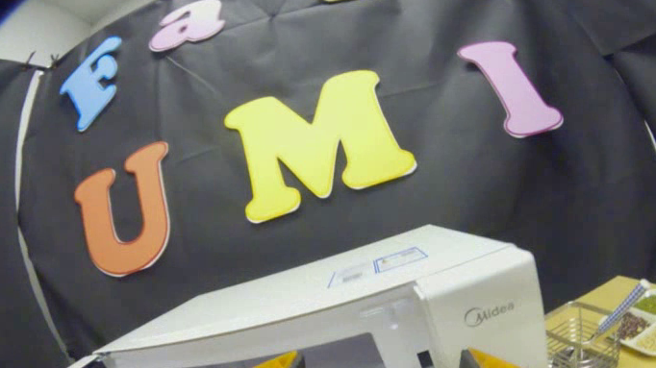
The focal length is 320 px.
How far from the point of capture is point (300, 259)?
0.571 m

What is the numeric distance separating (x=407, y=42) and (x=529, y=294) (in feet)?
2.289

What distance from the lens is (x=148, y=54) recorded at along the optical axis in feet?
2.336

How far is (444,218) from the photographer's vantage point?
553 mm

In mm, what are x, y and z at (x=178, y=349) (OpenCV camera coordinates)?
(-132, 146, 200)

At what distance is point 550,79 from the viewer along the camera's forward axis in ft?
1.929

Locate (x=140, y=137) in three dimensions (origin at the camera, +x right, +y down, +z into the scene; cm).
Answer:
(-46.3, -15.1, 65.5)

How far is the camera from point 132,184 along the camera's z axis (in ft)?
2.063

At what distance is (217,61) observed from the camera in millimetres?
684

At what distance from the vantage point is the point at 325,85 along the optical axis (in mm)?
648

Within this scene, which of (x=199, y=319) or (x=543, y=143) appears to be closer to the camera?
(x=199, y=319)

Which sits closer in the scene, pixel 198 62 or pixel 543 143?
pixel 543 143

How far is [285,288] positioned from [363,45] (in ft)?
2.075

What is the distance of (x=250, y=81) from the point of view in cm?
66.5

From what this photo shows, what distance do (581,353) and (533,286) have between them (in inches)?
10.11

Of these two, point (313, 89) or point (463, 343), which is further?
point (313, 89)

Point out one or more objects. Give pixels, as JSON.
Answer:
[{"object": "microwave", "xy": [329, 287]}, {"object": "wire basket", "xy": [579, 345]}]

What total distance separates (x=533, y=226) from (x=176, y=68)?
95.3 centimetres
